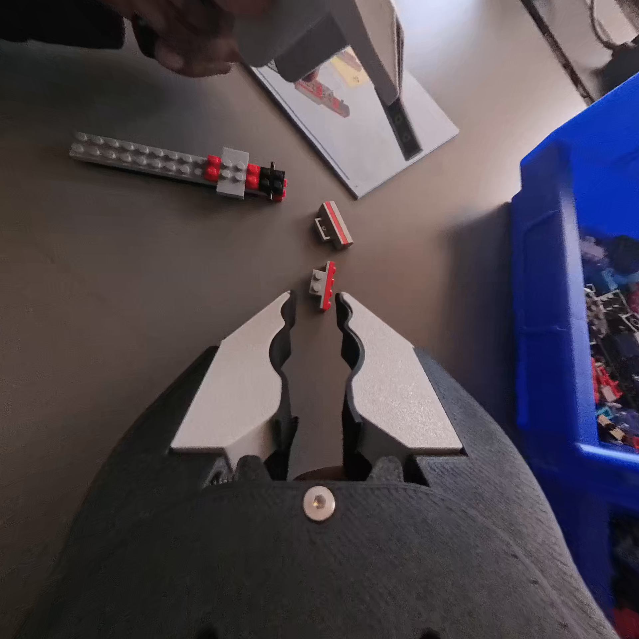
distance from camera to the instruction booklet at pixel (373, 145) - 0.209 meters.
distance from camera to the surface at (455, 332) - 0.191 meters.
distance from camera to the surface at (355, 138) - 0.207 meters.
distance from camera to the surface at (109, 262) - 0.150 meters.
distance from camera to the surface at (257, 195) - 0.179 meters.
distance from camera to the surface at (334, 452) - 0.155 meters.
